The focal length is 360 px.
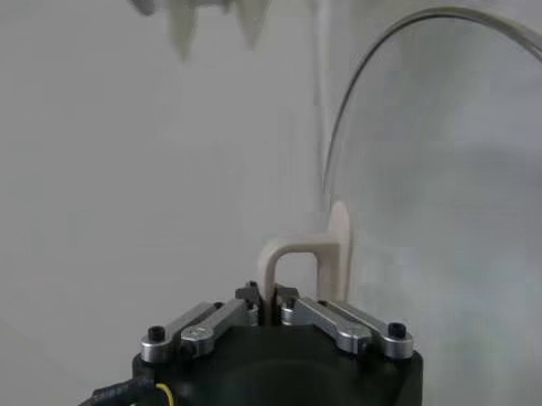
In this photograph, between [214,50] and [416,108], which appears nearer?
[416,108]

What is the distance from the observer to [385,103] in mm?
352

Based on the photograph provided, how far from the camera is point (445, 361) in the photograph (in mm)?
287

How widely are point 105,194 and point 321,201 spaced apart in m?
0.359

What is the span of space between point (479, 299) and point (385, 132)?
0.575 ft

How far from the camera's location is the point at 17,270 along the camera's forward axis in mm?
578

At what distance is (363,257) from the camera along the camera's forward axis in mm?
446

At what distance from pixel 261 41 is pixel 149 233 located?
357 millimetres

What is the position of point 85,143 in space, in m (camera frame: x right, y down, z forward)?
(-0.296, -0.094, 0.558)

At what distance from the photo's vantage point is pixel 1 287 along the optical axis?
0.579 metres

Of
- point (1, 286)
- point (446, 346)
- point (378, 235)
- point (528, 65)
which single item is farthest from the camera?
point (1, 286)

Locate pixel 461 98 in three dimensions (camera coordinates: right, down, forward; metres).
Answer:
(0.124, -0.068, 0.244)

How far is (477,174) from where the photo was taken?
236 millimetres

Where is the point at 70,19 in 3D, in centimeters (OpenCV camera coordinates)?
(-30.1, -27.5, 52.1)

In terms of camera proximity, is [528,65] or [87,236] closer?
[528,65]

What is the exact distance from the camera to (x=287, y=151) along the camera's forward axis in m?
0.599

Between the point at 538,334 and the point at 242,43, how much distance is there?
0.516m

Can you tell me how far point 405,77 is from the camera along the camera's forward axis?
0.312 m

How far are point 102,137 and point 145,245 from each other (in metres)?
0.189

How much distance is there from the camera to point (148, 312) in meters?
0.620

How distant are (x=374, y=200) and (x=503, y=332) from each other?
0.635 feet

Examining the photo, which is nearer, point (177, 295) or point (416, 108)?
point (416, 108)

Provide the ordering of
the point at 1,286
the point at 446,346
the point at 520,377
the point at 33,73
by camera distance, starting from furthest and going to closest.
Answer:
the point at 1,286 → the point at 33,73 → the point at 446,346 → the point at 520,377
